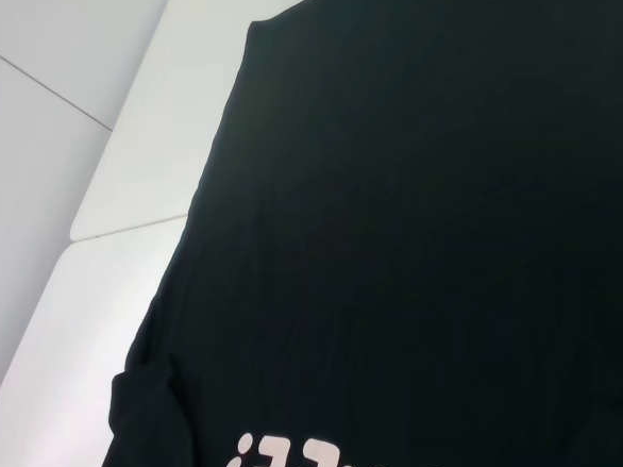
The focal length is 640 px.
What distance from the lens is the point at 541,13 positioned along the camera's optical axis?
0.434 meters

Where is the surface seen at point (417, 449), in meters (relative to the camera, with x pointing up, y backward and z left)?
(-0.115, -0.345, -0.056)

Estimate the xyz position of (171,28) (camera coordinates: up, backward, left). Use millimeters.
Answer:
(292, -926, 199)

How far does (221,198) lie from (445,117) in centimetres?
24.0

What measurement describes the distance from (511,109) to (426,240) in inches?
3.94

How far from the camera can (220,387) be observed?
479 millimetres

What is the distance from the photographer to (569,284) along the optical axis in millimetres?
329

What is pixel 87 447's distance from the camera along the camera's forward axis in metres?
0.564

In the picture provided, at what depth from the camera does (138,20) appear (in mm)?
969

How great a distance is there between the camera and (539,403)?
311mm

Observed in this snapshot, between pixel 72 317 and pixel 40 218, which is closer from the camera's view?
pixel 72 317

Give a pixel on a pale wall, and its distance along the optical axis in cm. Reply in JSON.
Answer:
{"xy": [32, 106], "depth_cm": 86.1}

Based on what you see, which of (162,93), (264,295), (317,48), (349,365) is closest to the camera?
(349,365)

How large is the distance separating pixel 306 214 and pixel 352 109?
0.323 ft

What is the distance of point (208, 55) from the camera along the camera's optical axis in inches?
31.12

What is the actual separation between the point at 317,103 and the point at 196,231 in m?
0.164

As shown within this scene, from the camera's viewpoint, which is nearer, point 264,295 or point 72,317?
point 264,295

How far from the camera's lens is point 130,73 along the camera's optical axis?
956 millimetres
